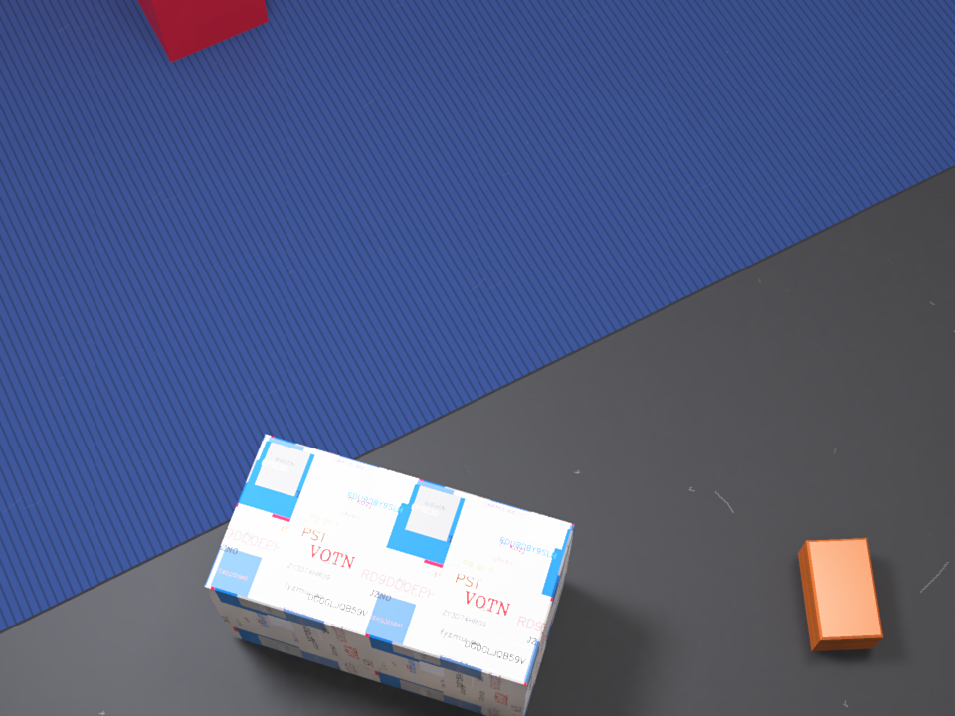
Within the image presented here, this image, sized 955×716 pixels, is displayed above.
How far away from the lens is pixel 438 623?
564mm

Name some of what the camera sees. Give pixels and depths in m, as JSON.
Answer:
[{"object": "block", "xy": [840, 595], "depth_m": 0.625}]

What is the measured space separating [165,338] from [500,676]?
107.2 centimetres

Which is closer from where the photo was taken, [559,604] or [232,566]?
[232,566]

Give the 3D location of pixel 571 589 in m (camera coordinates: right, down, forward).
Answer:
(0.040, 0.099, 0.647)

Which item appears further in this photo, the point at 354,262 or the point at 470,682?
the point at 354,262

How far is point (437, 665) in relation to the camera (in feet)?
1.870

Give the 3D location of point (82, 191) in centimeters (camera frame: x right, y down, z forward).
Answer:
(-42.9, -18.1, 164.1)

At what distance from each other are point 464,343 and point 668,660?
94.4 cm

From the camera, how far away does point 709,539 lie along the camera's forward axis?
65.6cm

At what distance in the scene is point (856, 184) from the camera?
5.390 feet

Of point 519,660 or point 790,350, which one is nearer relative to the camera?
point 519,660

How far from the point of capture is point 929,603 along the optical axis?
0.644m

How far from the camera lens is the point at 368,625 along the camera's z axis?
22.17 inches

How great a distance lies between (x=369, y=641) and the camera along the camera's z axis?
569 millimetres

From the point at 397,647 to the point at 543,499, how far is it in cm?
12.5

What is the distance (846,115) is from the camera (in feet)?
5.514

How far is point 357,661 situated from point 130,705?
10.0 centimetres
